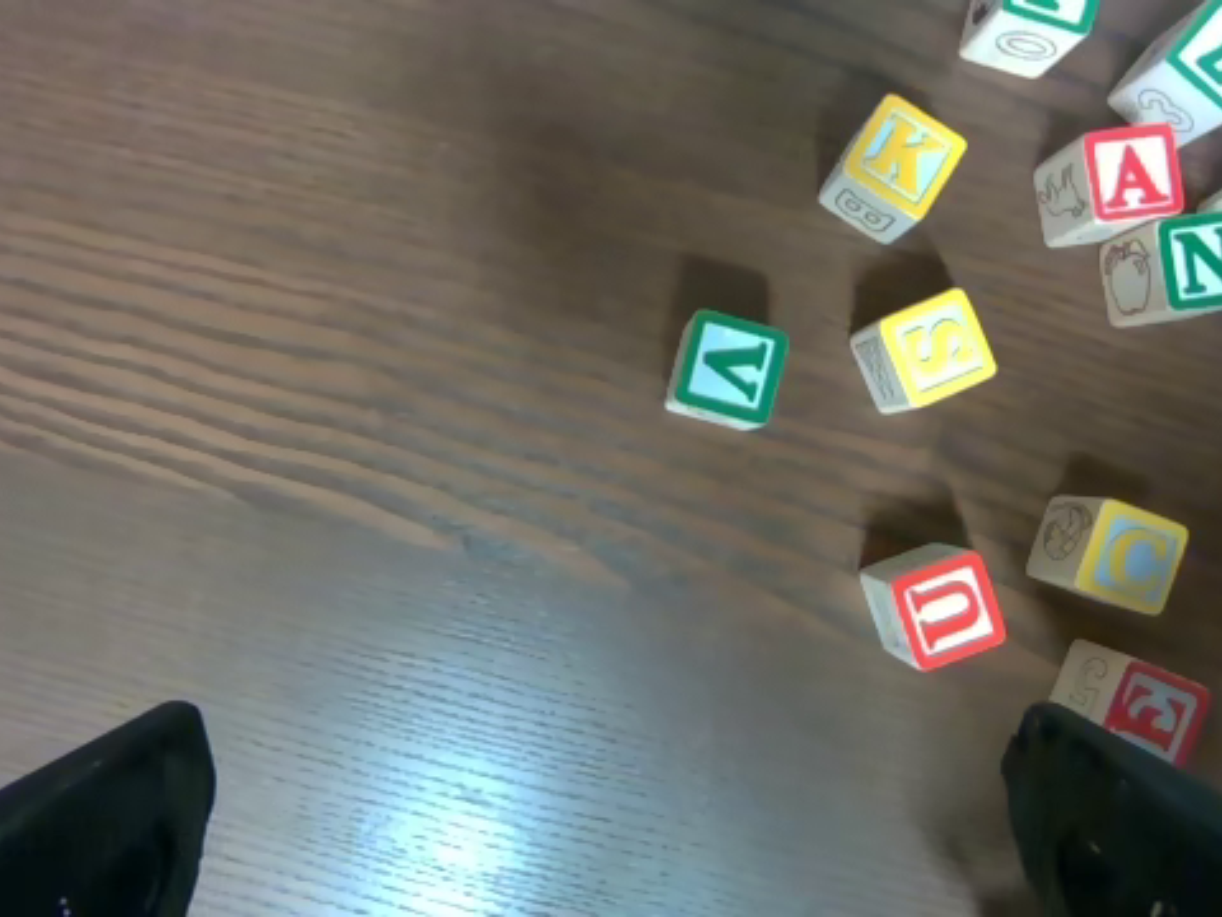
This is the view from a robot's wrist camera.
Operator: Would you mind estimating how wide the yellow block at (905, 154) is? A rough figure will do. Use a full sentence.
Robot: Width-wise, the yellow block at (905, 154) comes in at 3 cm.
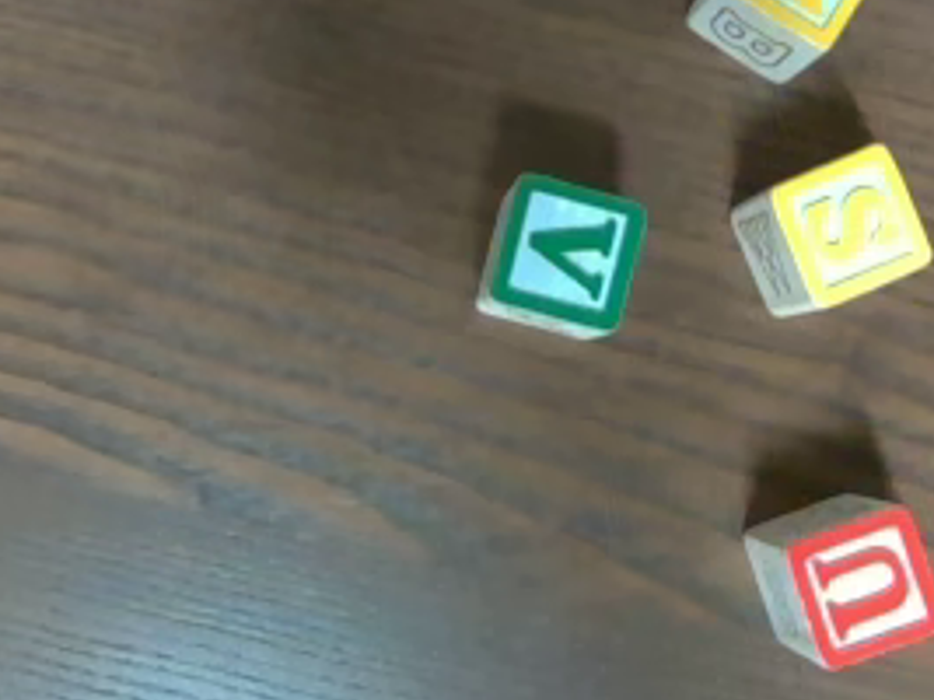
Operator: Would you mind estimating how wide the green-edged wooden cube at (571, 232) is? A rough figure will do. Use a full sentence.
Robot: Width-wise, the green-edged wooden cube at (571, 232) comes in at 3 cm.
